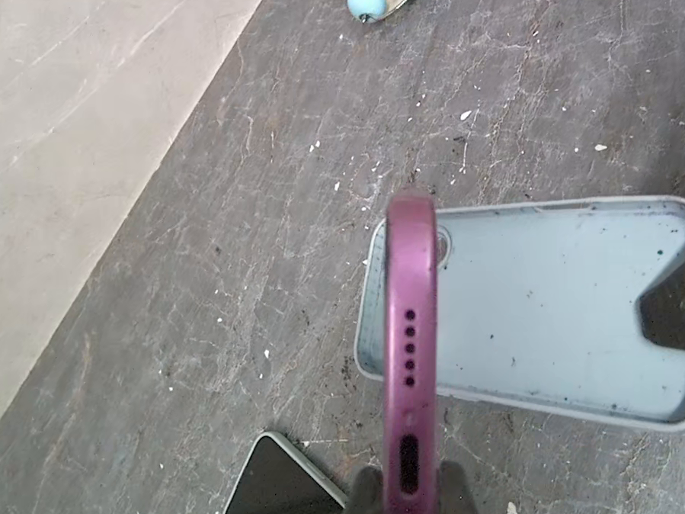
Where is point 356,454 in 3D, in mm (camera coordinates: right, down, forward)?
(12, 121, 353)

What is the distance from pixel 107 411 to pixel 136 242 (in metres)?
0.163

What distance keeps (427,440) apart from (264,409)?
34.7 centimetres

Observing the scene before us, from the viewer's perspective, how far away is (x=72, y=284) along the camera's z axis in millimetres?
657

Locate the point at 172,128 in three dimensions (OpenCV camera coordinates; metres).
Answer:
(-0.197, -0.146, 0.633)

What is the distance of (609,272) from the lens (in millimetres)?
175

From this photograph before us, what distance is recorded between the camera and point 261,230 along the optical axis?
1.561ft

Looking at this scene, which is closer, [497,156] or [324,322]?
[497,156]

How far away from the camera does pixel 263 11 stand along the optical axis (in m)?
0.579

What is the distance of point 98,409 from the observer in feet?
1.799

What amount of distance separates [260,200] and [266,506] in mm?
239

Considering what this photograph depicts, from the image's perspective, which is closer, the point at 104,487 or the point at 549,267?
the point at 549,267

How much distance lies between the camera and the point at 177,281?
531 millimetres

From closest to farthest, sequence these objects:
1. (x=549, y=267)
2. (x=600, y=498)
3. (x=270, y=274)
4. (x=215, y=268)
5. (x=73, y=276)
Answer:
1. (x=549, y=267)
2. (x=600, y=498)
3. (x=270, y=274)
4. (x=215, y=268)
5. (x=73, y=276)

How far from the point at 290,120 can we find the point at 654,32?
12.49 inches

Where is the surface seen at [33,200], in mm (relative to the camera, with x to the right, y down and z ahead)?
(-321, -60, 593)

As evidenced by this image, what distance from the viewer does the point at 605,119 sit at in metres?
0.300

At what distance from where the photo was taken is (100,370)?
22.37 inches

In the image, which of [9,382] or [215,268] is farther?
[9,382]

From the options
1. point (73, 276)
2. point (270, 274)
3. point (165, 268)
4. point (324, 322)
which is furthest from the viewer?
point (73, 276)

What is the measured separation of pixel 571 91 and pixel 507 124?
47 mm

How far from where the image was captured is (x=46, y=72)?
54.0 cm

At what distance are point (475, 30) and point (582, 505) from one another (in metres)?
0.313
